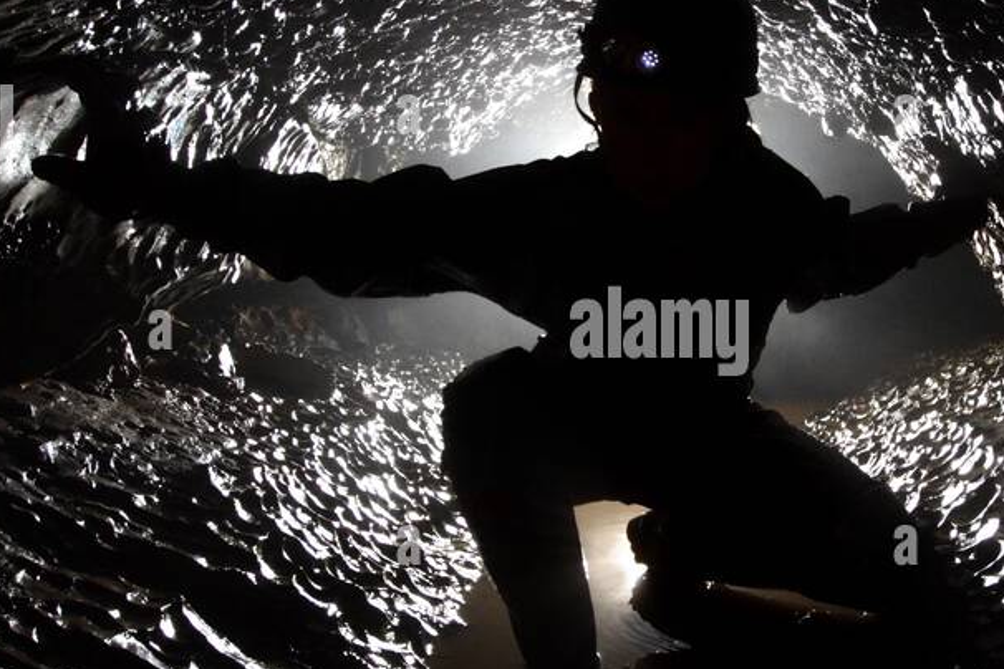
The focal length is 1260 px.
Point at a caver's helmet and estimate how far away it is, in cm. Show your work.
Position in the image: (673, 27)
Endpoints: (593, 17), (754, 35)
Size in the image = √((754 - 593)² + (35 - 17)²) = 162 px
Actual size ≈ 19.6 cm
Depth = focal length · actual size / size in the image = 1260 · 19.6 / 162 = 152.4 cm
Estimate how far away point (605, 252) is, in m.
1.606
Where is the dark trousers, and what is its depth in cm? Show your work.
Position in the image: (701, 510)
Endpoints: (486, 562), (890, 492)
Size in the image = √((890 - 486)² + (562 - 492)²) = 410 px
Actual size ≈ 54.8 cm
Depth = focal length · actual size / size in the image = 1260 · 54.8 / 410 = 168.4 cm
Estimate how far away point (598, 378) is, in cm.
166.8
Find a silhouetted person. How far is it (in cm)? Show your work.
Position in the image: (565, 283)
Endpoints: (93, 154), (946, 613)
Size in the image = √((946 - 93)² + (613 - 154)²) = 969 px
Actual size ≈ 125.0 cm
Depth = focal length · actual size / size in the image = 1260 · 125.0 / 969 = 162.5 cm
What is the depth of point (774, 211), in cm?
166.0
